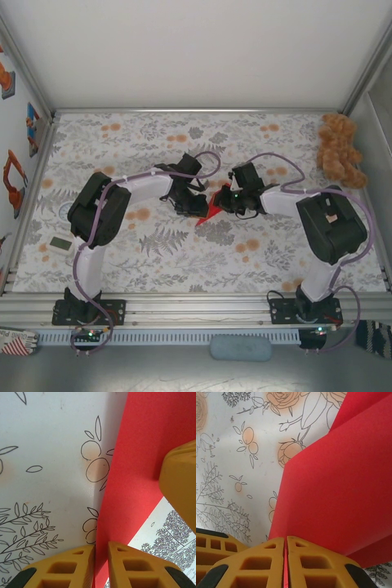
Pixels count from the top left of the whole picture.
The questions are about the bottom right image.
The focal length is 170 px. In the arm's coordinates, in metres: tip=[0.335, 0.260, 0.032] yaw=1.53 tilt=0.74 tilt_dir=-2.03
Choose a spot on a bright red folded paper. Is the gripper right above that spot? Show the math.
Bright red folded paper: at (354, 478)
Where the gripper would land: (304, 533)
Error right in the image ≈ 0.034 m
Error up in the image ≈ 0.040 m
Image right, in the arm's axes = (cos(yaw), sin(yaw)) = (cos(1.53), sin(1.53)) = (0.041, 0.999)
Image up, in the arm's axes = (-sin(yaw), cos(yaw)) = (-0.999, 0.041)
Move = error right × image right + error up × image up = 0.034 × (0.041, 0.999) + 0.040 × (-0.999, 0.041) = (-0.039, 0.036) m
Target = tip + move = (0.335, 0.260) + (-0.039, 0.036) = (0.296, 0.296) m
Length of the move = √((-0.039)² + 0.036²) = 0.053 m
Lined up (within 0.02 m)? 0.053 ≥ 0.02, so no
